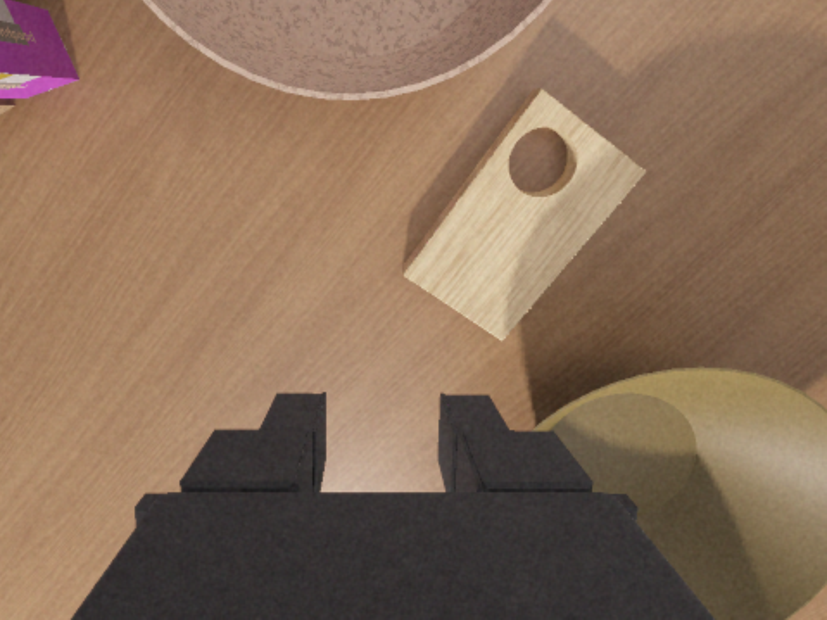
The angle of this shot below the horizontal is 68 deg.
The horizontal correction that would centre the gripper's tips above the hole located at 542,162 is 10.3 cm.
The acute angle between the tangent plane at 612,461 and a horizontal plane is 0 deg.
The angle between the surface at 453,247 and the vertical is 90 deg.
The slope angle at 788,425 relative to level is 52 deg.
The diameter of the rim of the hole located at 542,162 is 3.3 cm.
